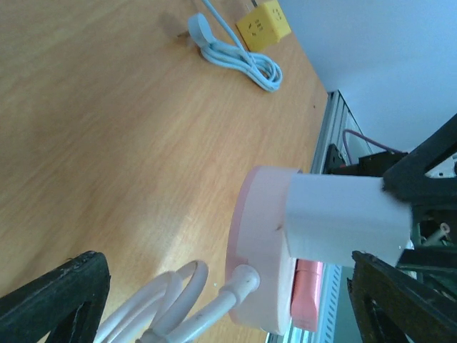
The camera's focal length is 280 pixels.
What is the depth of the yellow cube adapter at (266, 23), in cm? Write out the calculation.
Actual span ≈ 7.5 cm
Opposite edges: (242, 36), (283, 16)
Span in the image = sqrt((283 - 242)^2 + (36 - 16)^2) = 46 px
Distance from the camera = focal length * actual span / span in the image = 280 * 7.5 / 46 = 45.7 cm
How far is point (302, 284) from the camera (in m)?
0.18
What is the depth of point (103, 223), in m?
0.24
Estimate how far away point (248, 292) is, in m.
0.12
